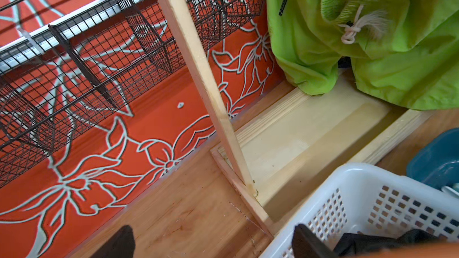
[INFO] the white basket at <368, 200> sideways distance from gripper (cm; count left as positive): -23
[INFO] the white basket at <368, 200> distance along gripper axis (cm): 14
